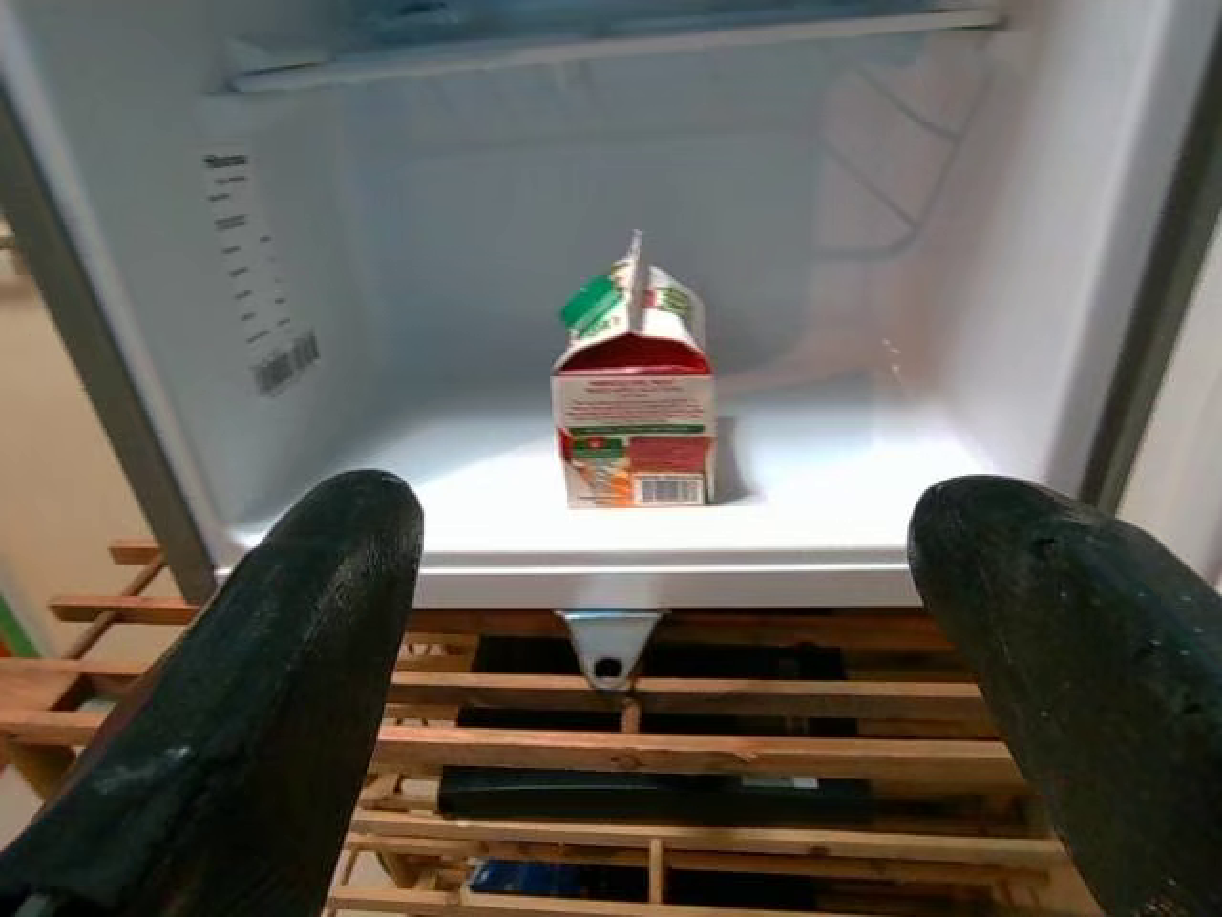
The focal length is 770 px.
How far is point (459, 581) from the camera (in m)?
0.35
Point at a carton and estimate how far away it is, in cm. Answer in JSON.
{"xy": [634, 411], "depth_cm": 32.7}
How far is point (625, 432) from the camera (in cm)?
33.4
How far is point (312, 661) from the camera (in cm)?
6.6
